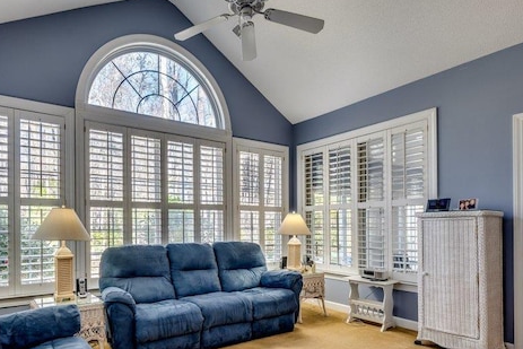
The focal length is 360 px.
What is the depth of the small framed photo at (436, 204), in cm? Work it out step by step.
Endpoints: (426, 205), (450, 204)
Real size ≈ 24.2 cm
Size in pixels = √((450 - 426)² + (205 - 204)²) = 24 px
Distance = focal length × real size / size in pixels = 360 × 24.2 / 24 = 363.0 cm
